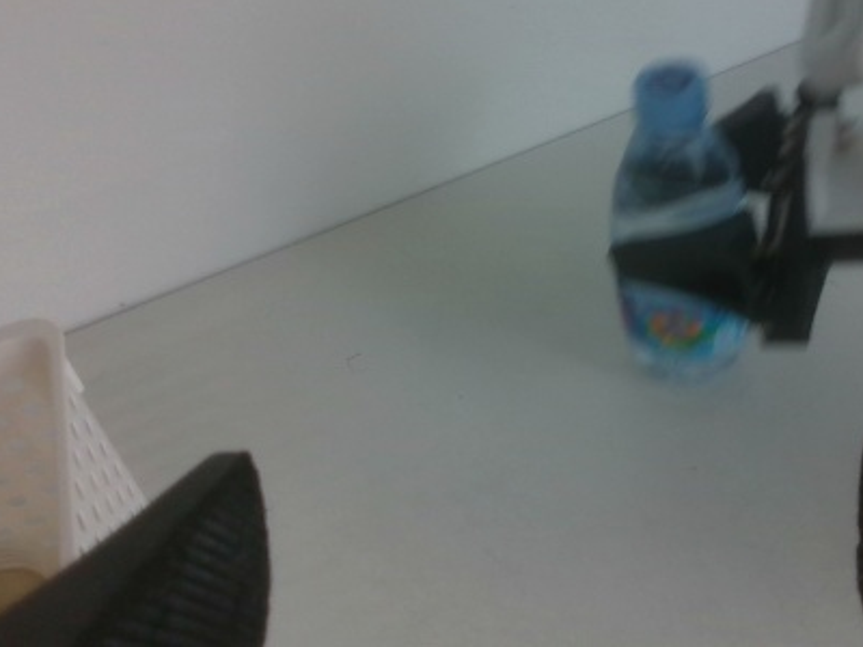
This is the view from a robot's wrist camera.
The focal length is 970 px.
1. Estimate depth: the bottle at x=678, y=324.
The bottle at x=678, y=324 appears at a camera distance of 453 mm.
2. Sideways, where's the bottle at x=678, y=324 compared to the fingertips?
With respect to the gripper tips, the lateral displacement of the bottle at x=678, y=324 is 60 mm to the right.
